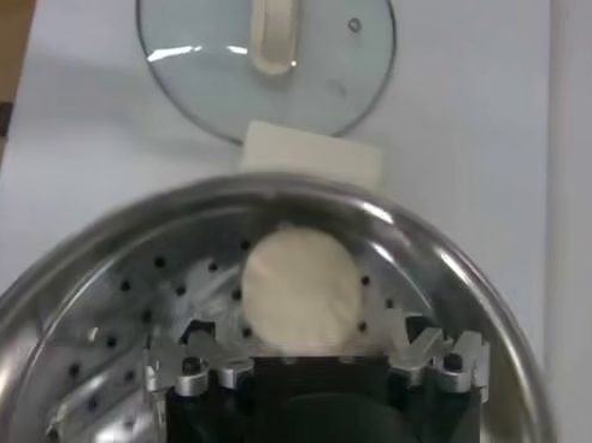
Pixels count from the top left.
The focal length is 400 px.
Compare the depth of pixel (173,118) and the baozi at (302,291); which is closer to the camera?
the baozi at (302,291)
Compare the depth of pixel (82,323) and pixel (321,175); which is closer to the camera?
pixel (82,323)
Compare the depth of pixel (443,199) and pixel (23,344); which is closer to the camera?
pixel (23,344)
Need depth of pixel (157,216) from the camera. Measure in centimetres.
20 cm
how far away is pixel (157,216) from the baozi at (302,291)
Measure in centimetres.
9 cm
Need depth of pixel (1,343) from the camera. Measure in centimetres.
18 cm
